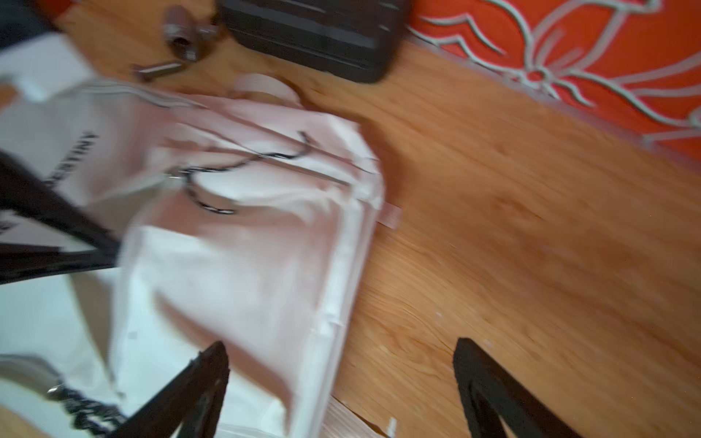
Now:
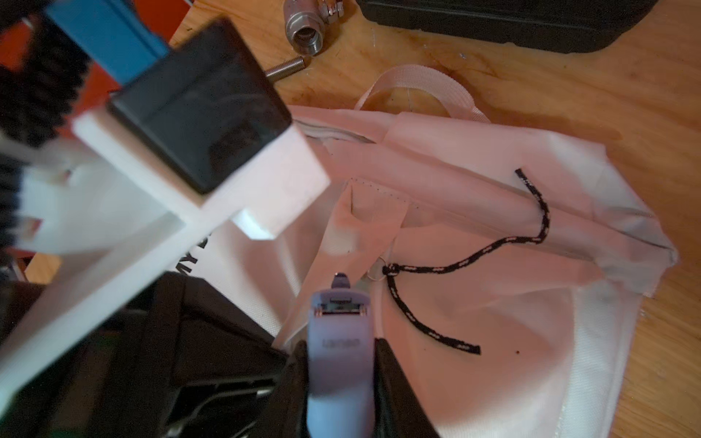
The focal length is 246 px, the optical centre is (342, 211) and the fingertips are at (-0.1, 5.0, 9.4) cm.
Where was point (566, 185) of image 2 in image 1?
[334, 144]
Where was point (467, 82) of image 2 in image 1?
[303, 94]
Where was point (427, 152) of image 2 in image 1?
[248, 119]
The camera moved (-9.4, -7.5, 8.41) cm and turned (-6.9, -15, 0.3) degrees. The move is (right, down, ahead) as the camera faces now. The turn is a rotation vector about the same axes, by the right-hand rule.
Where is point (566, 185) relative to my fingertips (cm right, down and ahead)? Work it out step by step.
Same point in image 1: (334, 144)
Lens distortion: small
Without the rotation = (334, 144) rotated by (6.9, 15, -0.3) degrees = (400, 108)
Disparity in x = 400 − 566 = -166 px
Pixels from centre = 400 − 342 = 58 px
Depth = (focal length × move right − pixels from centre × move ahead) ÷ disparity = (246 × (-9.4) − 58 × 8.41) ÷ (-166) = (-2312.4 − 487.78) ÷ (-166) = -2800.18 ÷ (-166) = 16.9 cm
Right of the camera ≈ 15.4 cm
Down from the camera ≈ -1.6 cm
Offset = (right, down, depth) − fingertips = (15.4, -1.6, 16.9) − (-0.1, 5.0, 9.4) = (15.5, -6.6, 7.5) cm
Between the fingers? no
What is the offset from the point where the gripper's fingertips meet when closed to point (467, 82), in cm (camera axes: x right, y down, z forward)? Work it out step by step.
Same point in image 1: (303, 94)
Lens distortion: small
Without the rotation = (303, 94) rotated by (6.9, 15, -0.3) degrees = (367, 56)
Disparity in x = 367 − 467 = -100 px
Pixels from centre = 367 − 342 = 25 px
Depth = (focal length × move right − pixels from centre × move ahead) ÷ disparity = (246 × (-9.4) − 25 × 8.41) ÷ (-100) = (-2312.4 − 210.25) ÷ (-100) = -2522.65 ÷ (-100) = 25.2 cm
Right of the camera ≈ 12.8 cm
Down from the camera ≈ -12.4 cm
Offset = (right, down, depth) − fingertips = (12.8, -12.4, 25.2) − (-0.1, 5.0, 9.4) = (12.9, -17.4, 15.8) cm
Between the fingers? no
